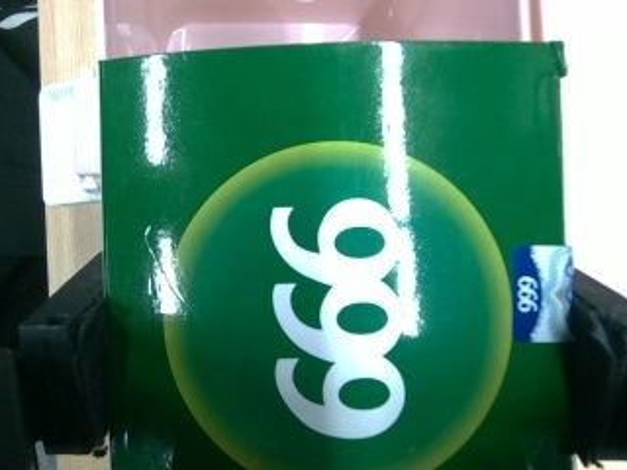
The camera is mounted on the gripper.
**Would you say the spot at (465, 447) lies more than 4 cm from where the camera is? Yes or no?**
Yes

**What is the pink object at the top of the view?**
A plastic container

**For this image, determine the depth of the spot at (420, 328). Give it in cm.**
7.1

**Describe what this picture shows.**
A green box with large white digits inside a yellow-green ring is seen close up between the dark fingers of a gripper, with a pink plastic container behind it.

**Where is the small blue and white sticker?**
It is on the right edge of the front of the green box.

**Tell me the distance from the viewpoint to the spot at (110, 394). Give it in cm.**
7.1

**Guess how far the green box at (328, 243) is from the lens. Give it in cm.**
6.9

